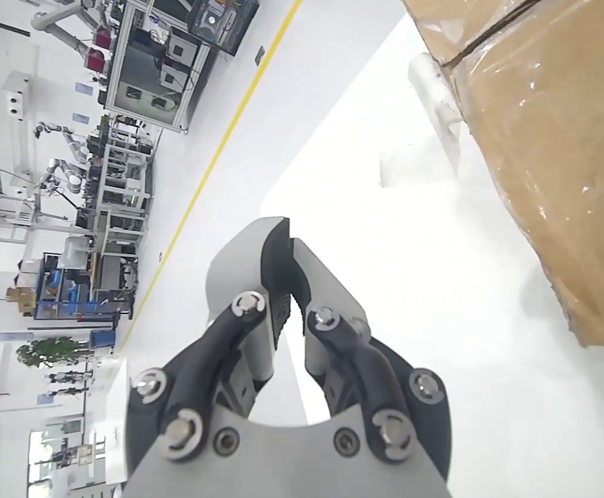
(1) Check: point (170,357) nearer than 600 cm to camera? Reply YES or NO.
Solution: YES
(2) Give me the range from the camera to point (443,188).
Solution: In camera coordinates, point (443,188) has a depth of 30.1 cm.
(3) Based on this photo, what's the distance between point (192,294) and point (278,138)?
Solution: A straight line from point (192,294) to point (278,138) would be 161.2 cm long.
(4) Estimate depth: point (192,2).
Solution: Point (192,2) lies at roughly 217.3 cm from the camera.
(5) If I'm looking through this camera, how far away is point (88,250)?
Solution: The distance between the lens and point (88,250) is 450.1 cm.
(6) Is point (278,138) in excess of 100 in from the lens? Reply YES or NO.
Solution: NO
